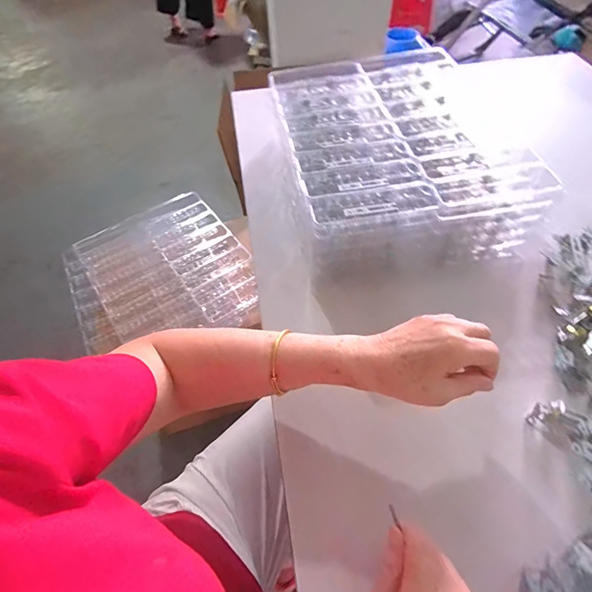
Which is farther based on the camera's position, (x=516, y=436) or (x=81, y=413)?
(x=516, y=436)

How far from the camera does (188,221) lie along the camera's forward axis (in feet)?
3.398

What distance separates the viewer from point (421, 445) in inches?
17.06

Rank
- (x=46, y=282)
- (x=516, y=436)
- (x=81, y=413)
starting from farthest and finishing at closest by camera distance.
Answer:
1. (x=46, y=282)
2. (x=516, y=436)
3. (x=81, y=413)

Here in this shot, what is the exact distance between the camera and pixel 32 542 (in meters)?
0.194

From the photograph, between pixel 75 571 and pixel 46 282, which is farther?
pixel 46 282

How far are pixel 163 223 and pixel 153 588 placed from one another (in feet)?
3.019

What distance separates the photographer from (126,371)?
0.324 meters

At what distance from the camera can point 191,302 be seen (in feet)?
2.859

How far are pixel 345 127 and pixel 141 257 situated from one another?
1.919ft

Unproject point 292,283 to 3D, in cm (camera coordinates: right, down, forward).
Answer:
(-0.6, -1.9, 58.1)

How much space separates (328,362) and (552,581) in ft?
0.925

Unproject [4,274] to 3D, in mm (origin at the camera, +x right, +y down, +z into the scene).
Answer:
(-1245, -94, 1594)

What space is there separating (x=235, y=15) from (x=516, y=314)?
8.619ft

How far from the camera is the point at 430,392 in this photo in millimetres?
338

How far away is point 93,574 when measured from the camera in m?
0.205

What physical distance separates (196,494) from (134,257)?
0.609 meters

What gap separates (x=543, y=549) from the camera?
13.86 inches

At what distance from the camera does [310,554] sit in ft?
1.269

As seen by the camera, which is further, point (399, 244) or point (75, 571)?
point (399, 244)

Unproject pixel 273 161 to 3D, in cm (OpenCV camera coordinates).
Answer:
(-4.5, -26.6, 73.6)

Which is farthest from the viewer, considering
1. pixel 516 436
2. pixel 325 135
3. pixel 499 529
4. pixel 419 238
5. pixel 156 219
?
pixel 156 219

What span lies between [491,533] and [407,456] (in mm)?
104
